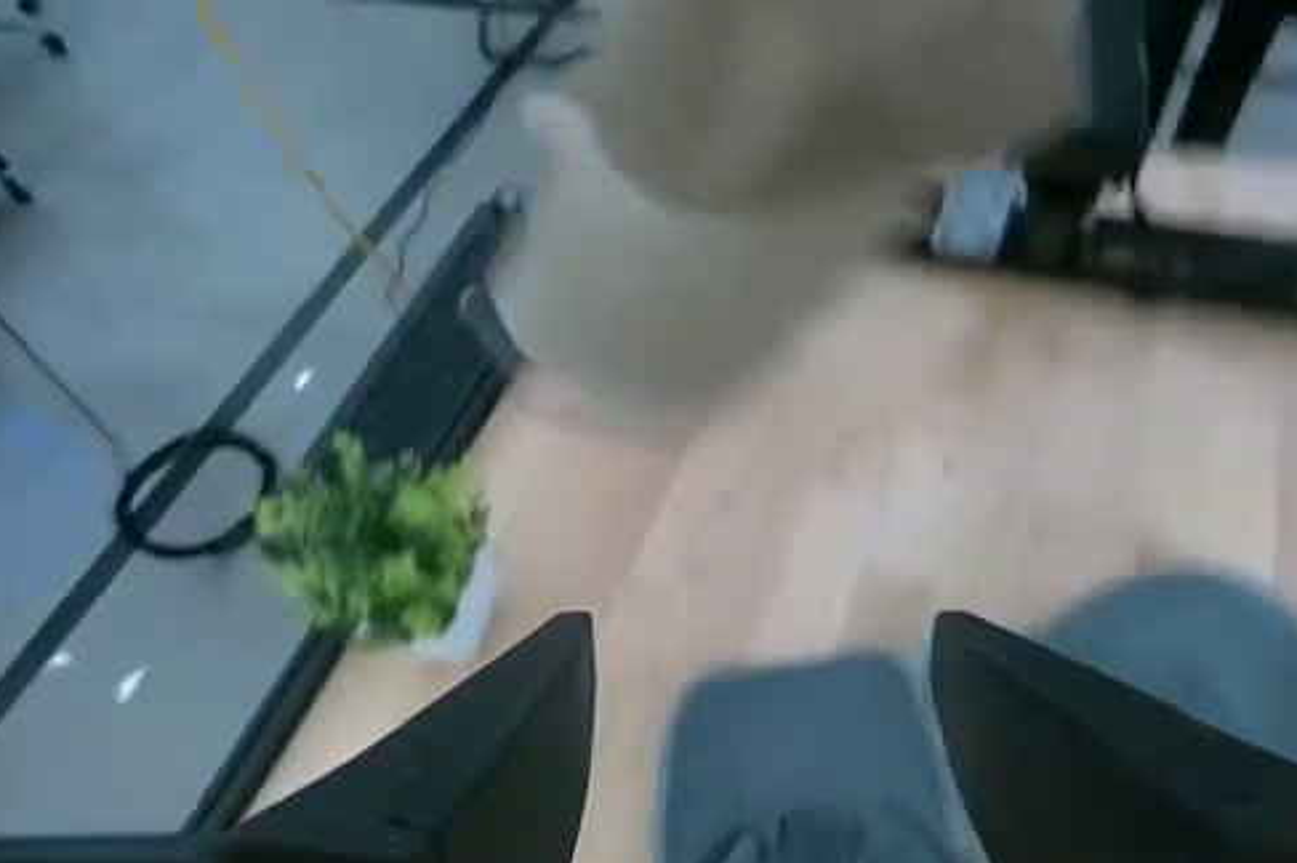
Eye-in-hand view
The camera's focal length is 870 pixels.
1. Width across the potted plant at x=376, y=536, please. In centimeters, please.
11.5 centimeters
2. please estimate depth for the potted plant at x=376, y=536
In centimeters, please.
44.8 centimeters
